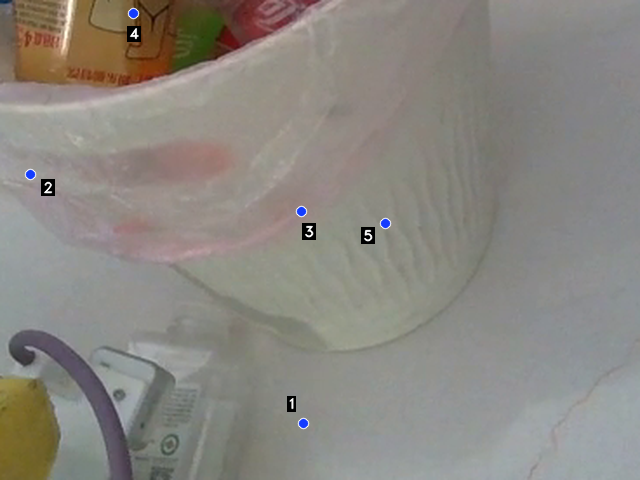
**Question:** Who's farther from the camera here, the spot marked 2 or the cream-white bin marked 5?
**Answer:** cream-white bin marked 5

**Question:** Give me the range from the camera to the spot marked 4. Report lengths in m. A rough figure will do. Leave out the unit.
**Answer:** 0.27

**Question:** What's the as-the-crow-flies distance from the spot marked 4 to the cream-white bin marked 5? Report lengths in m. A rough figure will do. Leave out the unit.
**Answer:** 0.15

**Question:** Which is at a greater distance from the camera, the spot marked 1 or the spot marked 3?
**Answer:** spot marked 1

